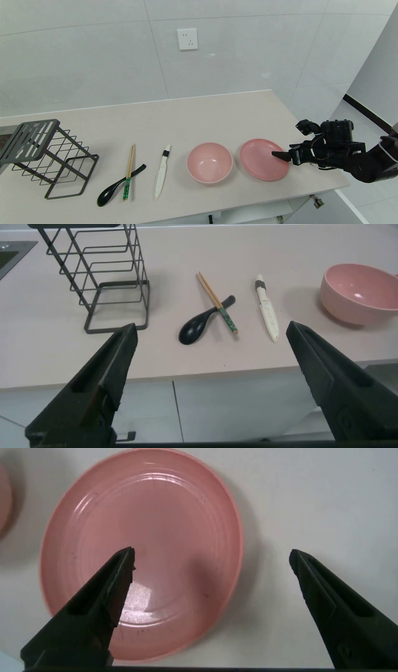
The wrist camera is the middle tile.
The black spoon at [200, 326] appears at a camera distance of 36.3 centimeters.
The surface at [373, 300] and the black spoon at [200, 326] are 36.5 centimeters apart.
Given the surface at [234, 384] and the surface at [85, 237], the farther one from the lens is the surface at [85, 237].
